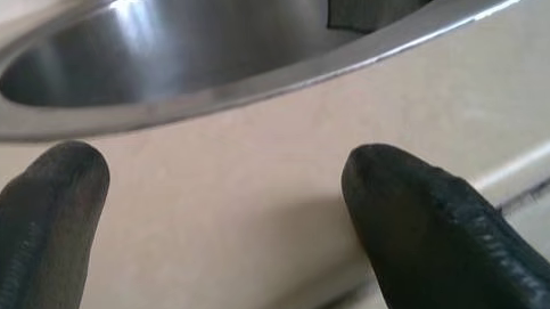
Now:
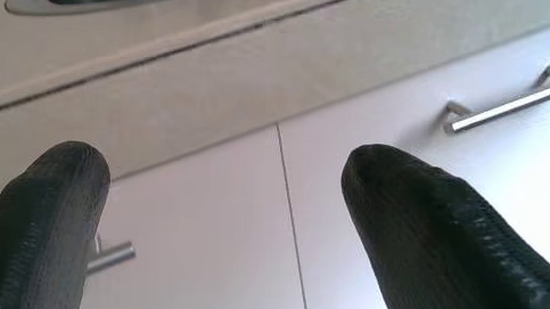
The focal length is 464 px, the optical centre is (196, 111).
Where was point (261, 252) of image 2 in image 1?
out of view
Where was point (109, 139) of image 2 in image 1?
out of view
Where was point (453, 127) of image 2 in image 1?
out of view
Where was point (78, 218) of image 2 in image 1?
on the gripper
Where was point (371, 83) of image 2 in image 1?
out of view
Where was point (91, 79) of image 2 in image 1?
out of view
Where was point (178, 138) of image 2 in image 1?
out of view
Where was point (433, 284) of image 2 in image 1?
on the gripper
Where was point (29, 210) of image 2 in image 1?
on the gripper
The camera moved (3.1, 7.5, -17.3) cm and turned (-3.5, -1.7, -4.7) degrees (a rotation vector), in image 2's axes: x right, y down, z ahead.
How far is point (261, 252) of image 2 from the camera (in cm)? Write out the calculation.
Match in image 1: out of view, so can't triangulate
Depth ≈ 37.5 cm
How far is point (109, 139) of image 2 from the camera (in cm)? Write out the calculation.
Match in image 1: out of view, so can't triangulate
Depth ≈ 28.2 cm
